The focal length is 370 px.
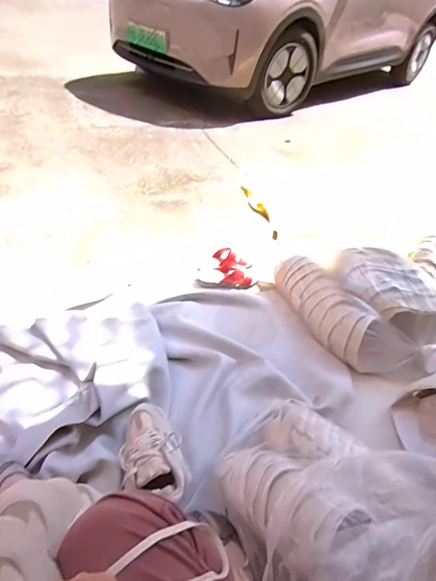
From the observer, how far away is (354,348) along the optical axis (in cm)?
102.9

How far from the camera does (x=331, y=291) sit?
109.7 cm

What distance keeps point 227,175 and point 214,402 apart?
1.442m

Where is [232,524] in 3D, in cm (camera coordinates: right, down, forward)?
(2.9, 46.6, 73.1)

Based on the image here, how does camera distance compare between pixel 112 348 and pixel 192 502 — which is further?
pixel 112 348

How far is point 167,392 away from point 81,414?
219mm

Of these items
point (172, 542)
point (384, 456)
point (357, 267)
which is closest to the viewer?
point (172, 542)

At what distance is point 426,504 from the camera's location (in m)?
0.659

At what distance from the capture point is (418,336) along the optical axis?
1037 millimetres

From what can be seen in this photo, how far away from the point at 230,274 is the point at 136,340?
42.6 centimetres

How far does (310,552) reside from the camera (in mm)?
572

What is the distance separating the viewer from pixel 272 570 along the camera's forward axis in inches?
23.46

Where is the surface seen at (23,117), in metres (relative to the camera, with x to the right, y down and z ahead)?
(-1.289, -1.144, 2.427)

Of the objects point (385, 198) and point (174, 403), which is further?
point (385, 198)

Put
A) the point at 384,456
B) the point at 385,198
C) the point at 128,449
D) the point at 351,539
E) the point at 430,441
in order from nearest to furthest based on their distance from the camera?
1. the point at 351,539
2. the point at 384,456
3. the point at 128,449
4. the point at 430,441
5. the point at 385,198

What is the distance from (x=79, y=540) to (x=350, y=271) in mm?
965

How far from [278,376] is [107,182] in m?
1.282

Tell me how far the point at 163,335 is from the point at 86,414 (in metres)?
0.311

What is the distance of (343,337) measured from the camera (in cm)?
104.5

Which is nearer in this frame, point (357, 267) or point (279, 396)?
point (279, 396)

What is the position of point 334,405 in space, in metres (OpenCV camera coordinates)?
(0.297, 0.292, 0.933)

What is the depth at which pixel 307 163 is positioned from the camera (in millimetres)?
2256

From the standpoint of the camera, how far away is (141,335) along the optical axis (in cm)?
105.6
